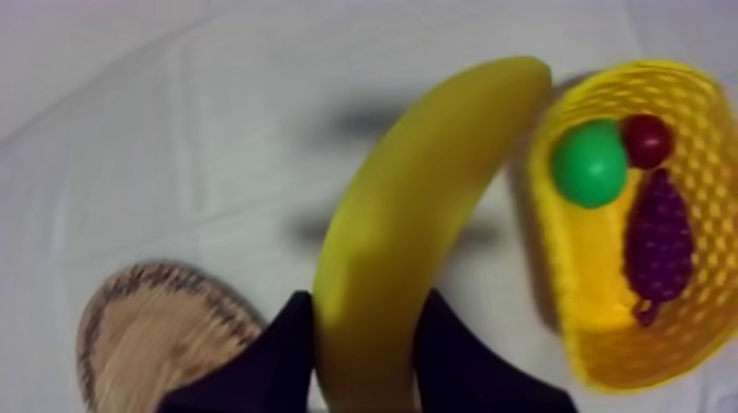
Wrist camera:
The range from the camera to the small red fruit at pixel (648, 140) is 29.4 centimetres.
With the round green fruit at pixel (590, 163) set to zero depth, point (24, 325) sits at 13.4 centimetres.
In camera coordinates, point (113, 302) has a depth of 39.0 centimetres.
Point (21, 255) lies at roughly 42.1 centimetres from the camera.
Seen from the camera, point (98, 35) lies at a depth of 35.6 centimetres.
